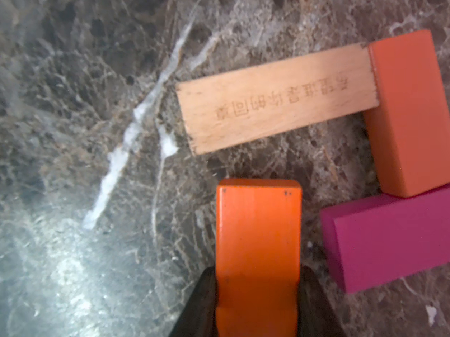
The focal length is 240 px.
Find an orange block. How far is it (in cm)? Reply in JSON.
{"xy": [258, 205], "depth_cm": 8.5}
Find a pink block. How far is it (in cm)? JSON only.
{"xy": [390, 237], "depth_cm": 9.5}
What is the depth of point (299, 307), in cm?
8.2
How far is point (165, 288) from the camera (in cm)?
9.6
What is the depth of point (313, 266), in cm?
10.6
